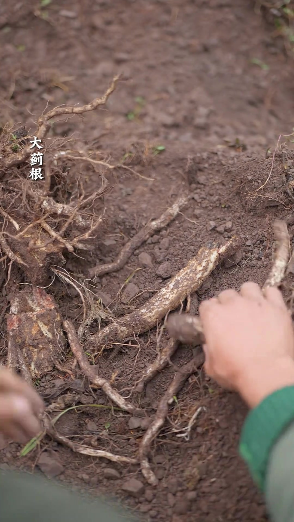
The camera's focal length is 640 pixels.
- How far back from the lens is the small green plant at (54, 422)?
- 63.0 cm
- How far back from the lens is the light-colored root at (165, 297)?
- 67.9 cm
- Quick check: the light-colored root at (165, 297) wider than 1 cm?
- yes
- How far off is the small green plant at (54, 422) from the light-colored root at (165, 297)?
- 17.1 cm
